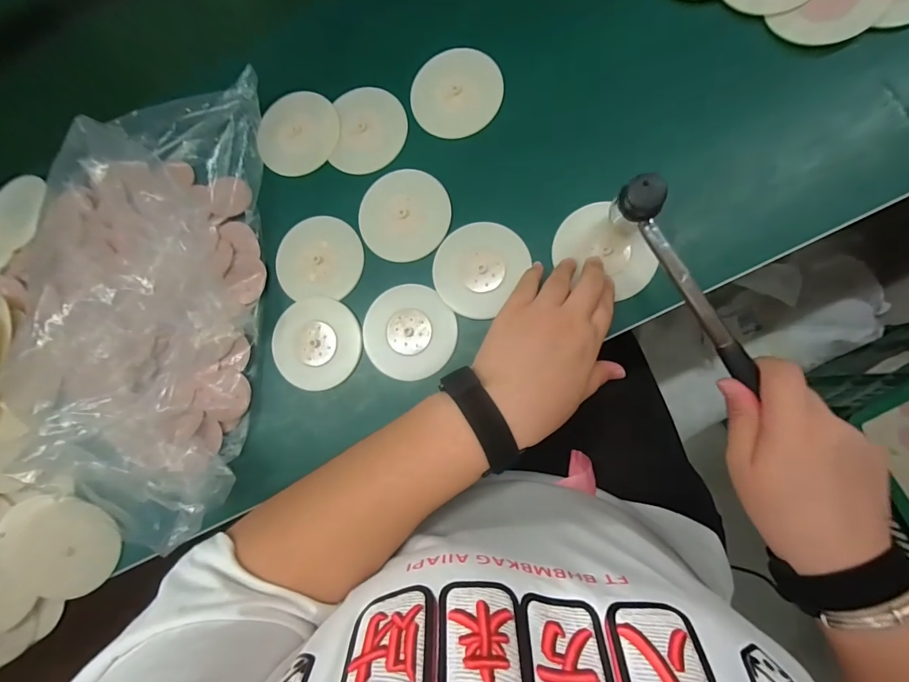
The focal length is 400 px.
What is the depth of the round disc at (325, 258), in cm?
38.4
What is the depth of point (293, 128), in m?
0.40
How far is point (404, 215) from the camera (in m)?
0.37
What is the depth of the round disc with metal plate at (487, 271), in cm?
35.8
